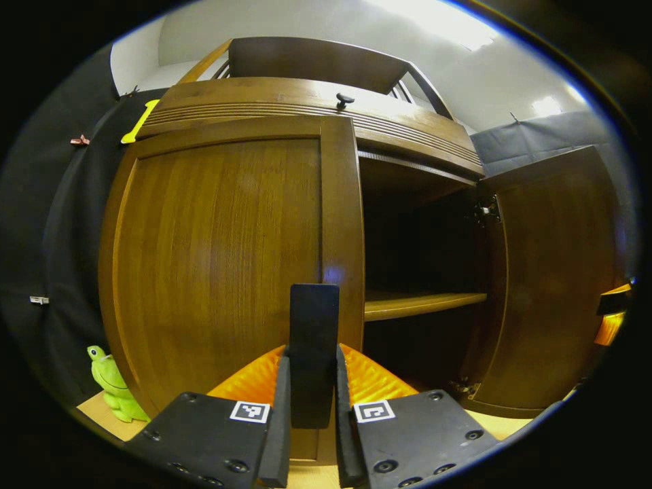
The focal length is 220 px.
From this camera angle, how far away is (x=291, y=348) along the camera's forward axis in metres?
0.114

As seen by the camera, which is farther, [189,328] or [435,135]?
[435,135]

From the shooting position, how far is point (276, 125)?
0.595 feet

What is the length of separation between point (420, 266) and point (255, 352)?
0.417 m

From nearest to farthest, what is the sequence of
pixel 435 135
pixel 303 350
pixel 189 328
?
pixel 303 350 < pixel 189 328 < pixel 435 135

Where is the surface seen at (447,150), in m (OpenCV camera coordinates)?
(0.195, -0.167, 0.275)

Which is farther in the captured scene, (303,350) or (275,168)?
(275,168)

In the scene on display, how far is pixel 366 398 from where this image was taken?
70mm

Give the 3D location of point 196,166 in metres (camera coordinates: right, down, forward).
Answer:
(-0.122, -0.087, 0.170)

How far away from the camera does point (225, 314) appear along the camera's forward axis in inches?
6.14

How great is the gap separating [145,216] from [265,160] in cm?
13.6

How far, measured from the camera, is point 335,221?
175mm

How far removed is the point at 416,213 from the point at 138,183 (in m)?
0.520

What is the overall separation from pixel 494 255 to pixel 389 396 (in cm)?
32.1

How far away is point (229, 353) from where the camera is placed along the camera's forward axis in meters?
0.149

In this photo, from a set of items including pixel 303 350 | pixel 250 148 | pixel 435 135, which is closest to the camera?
pixel 303 350

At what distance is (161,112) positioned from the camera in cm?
17.5

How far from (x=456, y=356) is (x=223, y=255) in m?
0.441

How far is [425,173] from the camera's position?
0.271 m

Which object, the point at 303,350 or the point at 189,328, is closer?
the point at 303,350

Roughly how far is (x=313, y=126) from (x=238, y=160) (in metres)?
0.083

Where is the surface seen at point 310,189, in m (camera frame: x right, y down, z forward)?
(-0.012, -0.053, 0.179)

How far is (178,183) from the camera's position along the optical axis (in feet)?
0.544
